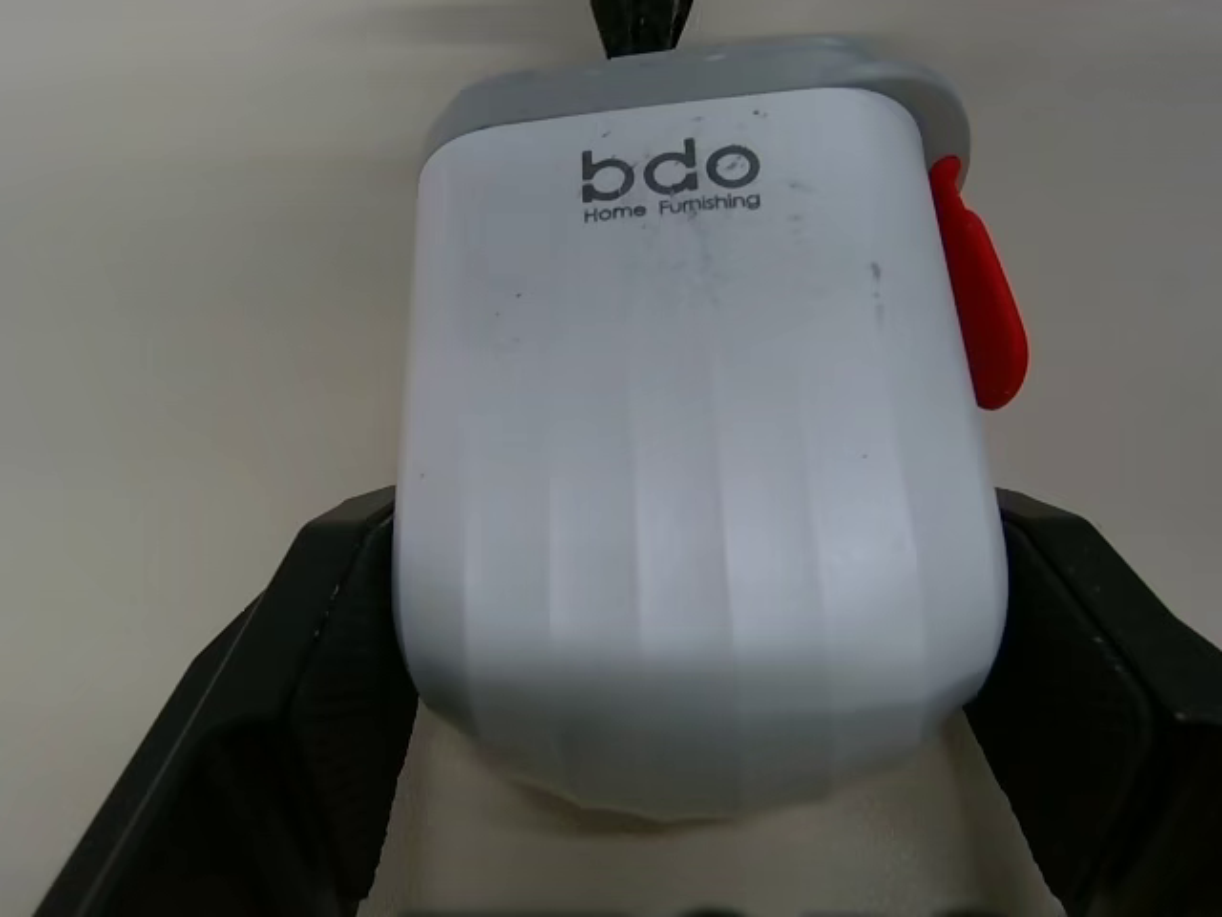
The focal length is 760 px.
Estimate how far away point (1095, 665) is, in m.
0.062
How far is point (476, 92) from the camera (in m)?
0.089
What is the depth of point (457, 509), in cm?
7.0
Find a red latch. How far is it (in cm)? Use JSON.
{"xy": [995, 335], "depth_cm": 8.9}
